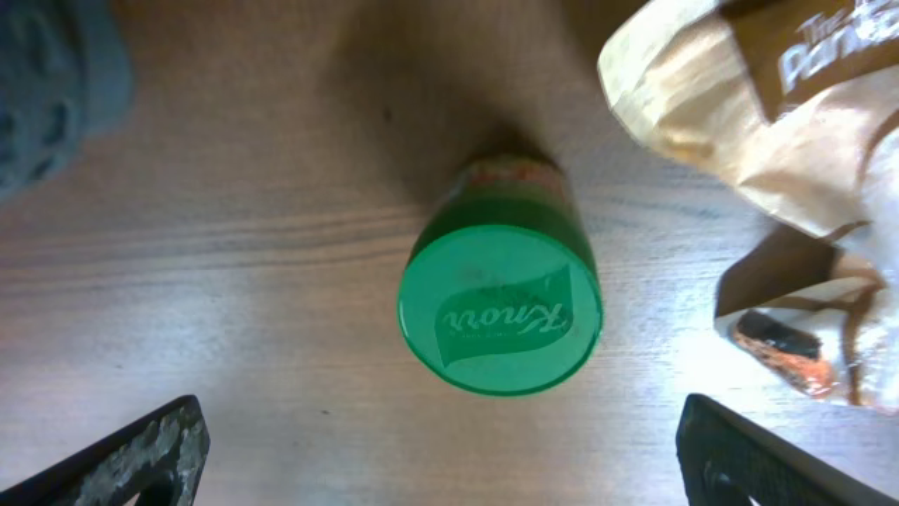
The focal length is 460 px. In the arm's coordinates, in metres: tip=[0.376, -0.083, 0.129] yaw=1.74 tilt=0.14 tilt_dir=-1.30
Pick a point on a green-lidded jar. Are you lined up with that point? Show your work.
Green-lidded jar: pixel (497, 304)
Going straight down, the gripper lands at: (470, 291)
Offset right in the image ~ 0.008 m
Offset up in the image ~ -0.004 m
Image right, in the arm's axes = (cos(yaw), sin(yaw)) = (cos(1.74), sin(1.74)) = (-0.168, 0.986)
Image up, in the arm's axes = (-sin(yaw), cos(yaw)) = (-0.986, -0.168)
Move = offset right * image right + offset up * image up = 0.008 * (-0.168, 0.986) + (-0.004) * (-0.986, -0.168) = (0.003, 0.009) m
Target = tip + move = (0.376, -0.083) + (0.003, 0.009) = (0.379, -0.074) m
Length of the move = sqrt(0.003**2 + 0.009**2) = 0.009 m
Lined up (within 0.02 m)? 0.009 < 0.02, so yes
